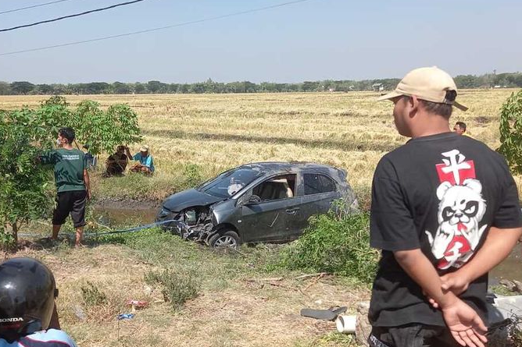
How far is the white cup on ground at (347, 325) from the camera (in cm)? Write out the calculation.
Edge pixels: (335, 324), (356, 324)
Actual size: about 18.1 cm
Size in pixels = 356 - 335 = 21 px
Focal length: about 570 px
Depth = focal length * actual size / size in pixels = 570 * 18.1 / 21 = 491.3 cm
